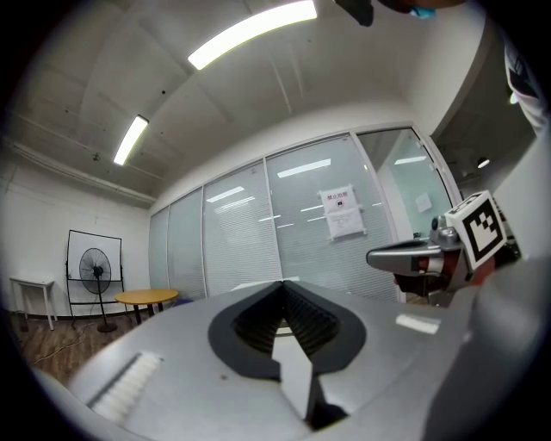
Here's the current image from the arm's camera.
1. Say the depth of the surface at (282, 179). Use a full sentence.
The depth of the surface at (282, 179) is 1.39 m.
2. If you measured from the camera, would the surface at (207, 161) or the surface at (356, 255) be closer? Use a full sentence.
Of the surface at (356, 255) and the surface at (207, 161), the one nearer the lens is the surface at (356, 255).
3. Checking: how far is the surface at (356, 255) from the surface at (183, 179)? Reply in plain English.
Straight-line distance, the surface at (356, 255) to the surface at (183, 179): 2.99 m.
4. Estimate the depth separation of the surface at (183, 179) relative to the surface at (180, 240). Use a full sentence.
The extra depth of the surface at (183, 179) over the surface at (180, 240) is 0.34 m.
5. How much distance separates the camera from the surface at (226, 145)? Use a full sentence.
The distance from the camera to the surface at (226, 145) comes out to 1.89 m.
